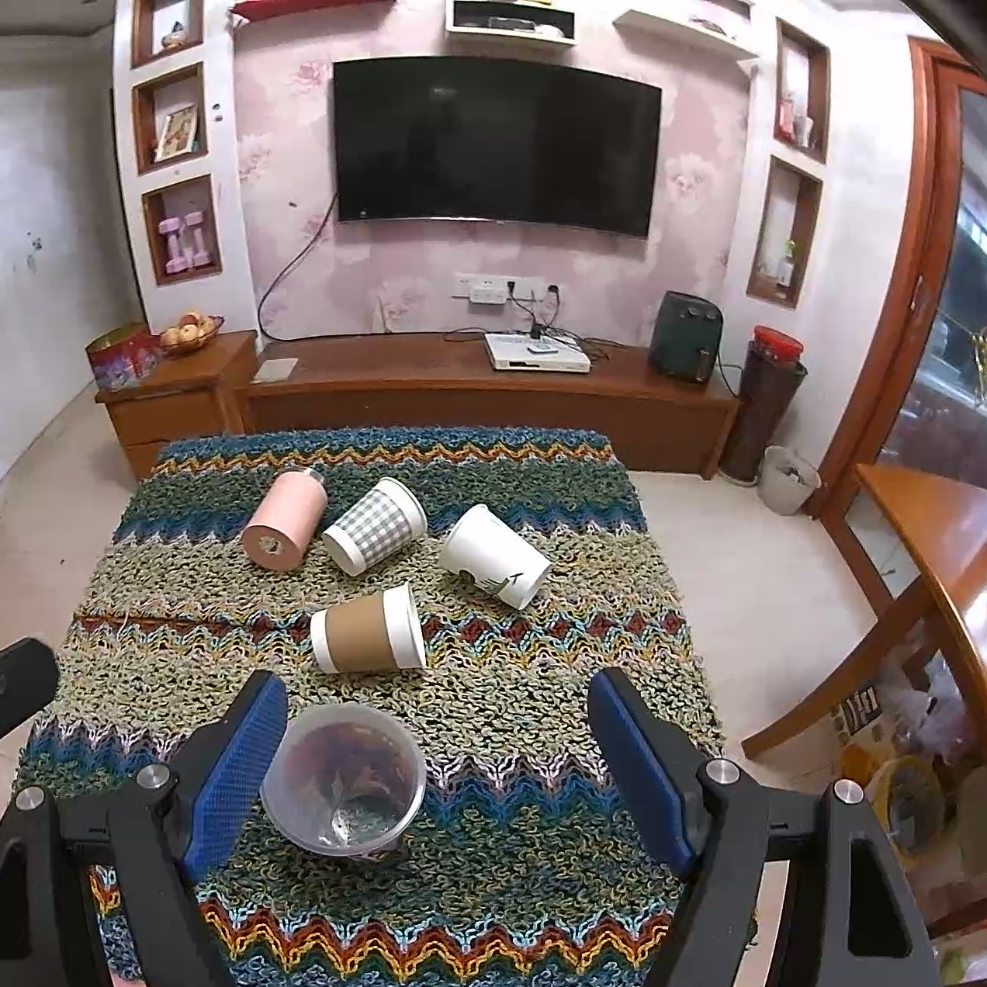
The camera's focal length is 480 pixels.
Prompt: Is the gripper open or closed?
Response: It is open.

Prompt: What's the camera depth reading for the checked cup at pixel (x=375, y=526)?
Response: Approx. 44.5 cm

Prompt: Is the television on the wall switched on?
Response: No, its screen is dark.

Prompt: How far is the wooden TV bench at pixel (x=486, y=387) from where the picture was taken?
Response: Approx. 140.2 cm

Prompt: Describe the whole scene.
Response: A gripper with blue pads reaches over a surface covered with a colourful striped knit cloth, where paper cups, a pink cylindrical container and a clear plastic tub are lying or standing. Behind it is a living room with a low wooden bench and a large television on a pink floral wall. Shelves are set into the white walls on both sides, and there is a wood-framed glass door on the right.

Prompt: Is the white cup at pixel (x=493, y=555) small enough across to fit a 2.4 cm opening? (Y/N)
Response: N

